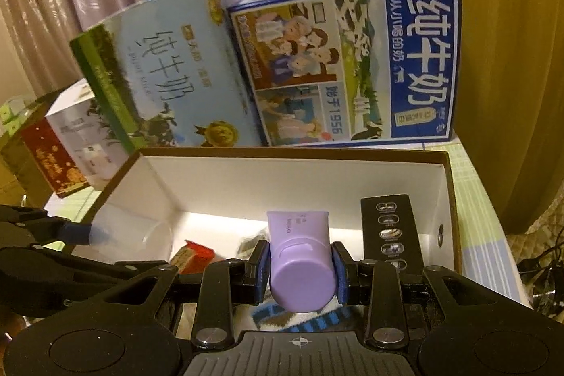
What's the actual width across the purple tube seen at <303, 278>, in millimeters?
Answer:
About 24mm.
